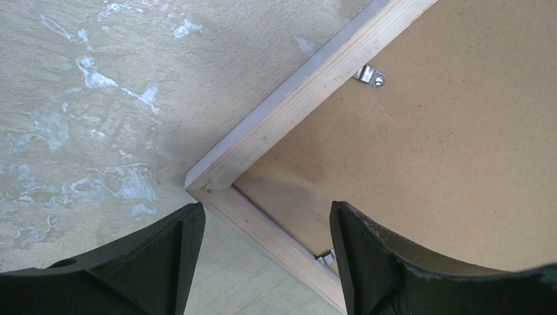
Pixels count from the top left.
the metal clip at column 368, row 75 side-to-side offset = 52 millimeters to the right
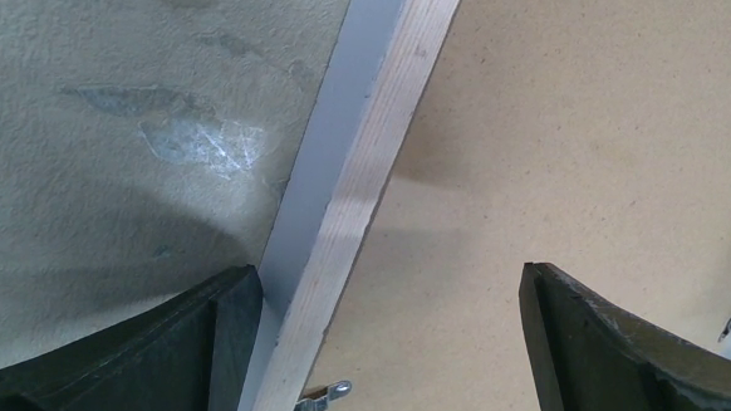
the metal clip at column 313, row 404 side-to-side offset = 28 millimeters to the left
